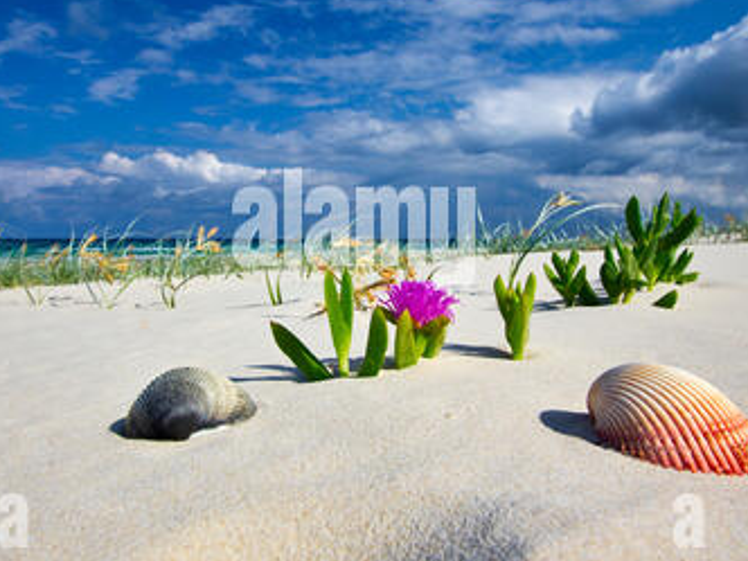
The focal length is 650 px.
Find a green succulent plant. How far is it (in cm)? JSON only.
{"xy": [339, 336], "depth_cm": 35.1}
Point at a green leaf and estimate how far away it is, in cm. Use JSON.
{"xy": [341, 318], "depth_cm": 34.9}
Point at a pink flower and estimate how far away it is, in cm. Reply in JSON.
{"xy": [420, 303], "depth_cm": 36.7}
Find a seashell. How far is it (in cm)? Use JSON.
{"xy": [674, 422], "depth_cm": 25.2}
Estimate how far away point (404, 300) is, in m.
0.371
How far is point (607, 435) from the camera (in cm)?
26.4
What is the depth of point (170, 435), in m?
0.293
